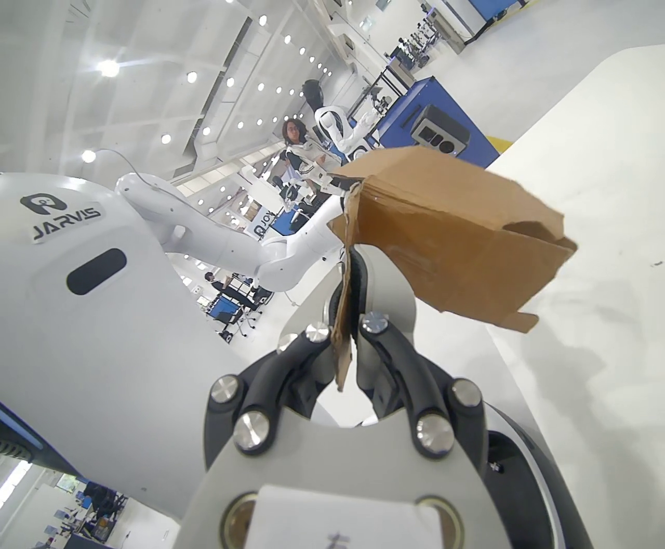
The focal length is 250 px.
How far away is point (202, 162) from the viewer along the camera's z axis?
5.79 m

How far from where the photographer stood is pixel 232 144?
6048 mm

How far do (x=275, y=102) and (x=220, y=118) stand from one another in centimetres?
138.8

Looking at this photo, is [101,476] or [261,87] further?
[261,87]

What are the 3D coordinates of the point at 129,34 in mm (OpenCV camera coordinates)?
(-2882, -3069, 3039)

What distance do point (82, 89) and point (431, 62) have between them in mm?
6009

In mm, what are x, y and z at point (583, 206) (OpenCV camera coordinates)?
(381, -83, 377)

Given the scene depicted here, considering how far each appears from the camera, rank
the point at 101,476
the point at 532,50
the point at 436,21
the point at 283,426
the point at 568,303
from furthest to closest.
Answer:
the point at 436,21
the point at 532,50
the point at 568,303
the point at 101,476
the point at 283,426

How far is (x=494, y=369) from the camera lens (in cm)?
36.7

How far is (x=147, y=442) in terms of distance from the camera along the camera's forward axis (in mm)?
242

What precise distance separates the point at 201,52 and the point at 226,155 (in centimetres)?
220.9

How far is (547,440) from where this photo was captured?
0.812 feet

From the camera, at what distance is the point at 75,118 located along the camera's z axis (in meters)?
3.15

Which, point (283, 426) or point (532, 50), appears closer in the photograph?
point (283, 426)

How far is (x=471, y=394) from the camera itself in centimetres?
6.7

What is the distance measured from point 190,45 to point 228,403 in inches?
230.87

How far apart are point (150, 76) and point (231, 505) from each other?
561.0 cm

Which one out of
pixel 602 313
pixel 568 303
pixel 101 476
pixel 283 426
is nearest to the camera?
pixel 283 426

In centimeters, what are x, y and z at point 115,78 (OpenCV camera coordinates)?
(-325.7, -261.8, 328.3)

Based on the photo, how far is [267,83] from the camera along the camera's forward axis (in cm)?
570.4

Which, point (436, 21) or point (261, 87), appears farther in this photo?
point (261, 87)

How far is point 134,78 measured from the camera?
11.606 ft

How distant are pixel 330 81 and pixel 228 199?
3714mm
